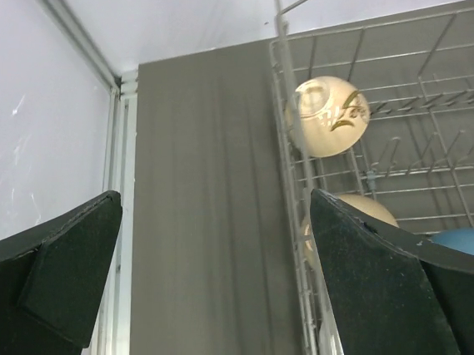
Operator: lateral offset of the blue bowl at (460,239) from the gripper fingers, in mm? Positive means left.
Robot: -255
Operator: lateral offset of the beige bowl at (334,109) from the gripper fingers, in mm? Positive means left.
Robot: -153
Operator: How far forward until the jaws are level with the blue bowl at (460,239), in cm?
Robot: 6.9
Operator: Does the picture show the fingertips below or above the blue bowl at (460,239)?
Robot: above
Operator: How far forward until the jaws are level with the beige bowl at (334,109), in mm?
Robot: 232
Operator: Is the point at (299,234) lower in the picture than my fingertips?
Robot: yes
